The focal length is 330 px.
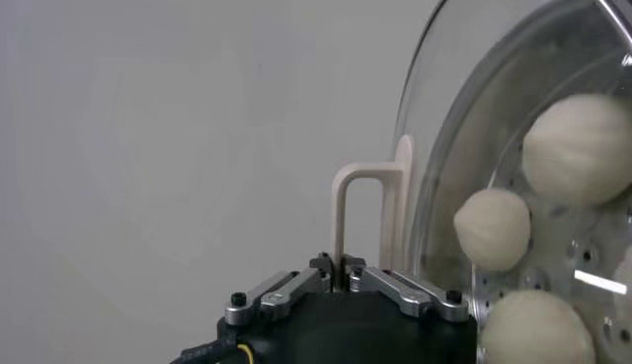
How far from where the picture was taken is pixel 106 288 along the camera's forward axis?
1.804 feet

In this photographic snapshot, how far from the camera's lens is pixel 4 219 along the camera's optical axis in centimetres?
54.0

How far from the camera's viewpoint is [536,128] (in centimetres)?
22.5

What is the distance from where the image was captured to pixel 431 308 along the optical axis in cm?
15.5

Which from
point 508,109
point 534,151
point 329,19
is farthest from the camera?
point 329,19

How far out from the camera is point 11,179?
1.754 feet

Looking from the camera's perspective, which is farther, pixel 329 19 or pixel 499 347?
pixel 329 19

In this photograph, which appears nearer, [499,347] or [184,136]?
[499,347]

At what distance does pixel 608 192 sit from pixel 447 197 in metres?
0.148

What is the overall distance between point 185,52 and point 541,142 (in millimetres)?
508

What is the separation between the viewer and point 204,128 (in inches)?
20.75

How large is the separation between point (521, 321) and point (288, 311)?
172 millimetres

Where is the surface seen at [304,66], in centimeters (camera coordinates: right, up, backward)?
(-2.3, 19.0, -52.1)

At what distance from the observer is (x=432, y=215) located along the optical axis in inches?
13.68

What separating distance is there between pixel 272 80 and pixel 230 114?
8.6cm

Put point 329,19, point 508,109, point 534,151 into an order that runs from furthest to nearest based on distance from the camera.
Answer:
point 329,19, point 508,109, point 534,151

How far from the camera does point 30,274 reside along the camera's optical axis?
547 mm

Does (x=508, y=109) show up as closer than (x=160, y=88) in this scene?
Yes

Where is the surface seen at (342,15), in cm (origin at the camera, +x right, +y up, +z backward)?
(3.7, 27.1, -51.7)

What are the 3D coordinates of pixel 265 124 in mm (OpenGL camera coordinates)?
(-88, 99, -526)

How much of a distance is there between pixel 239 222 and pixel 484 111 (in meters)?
0.395

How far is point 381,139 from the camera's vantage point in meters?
0.536

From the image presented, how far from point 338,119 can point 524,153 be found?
330 mm
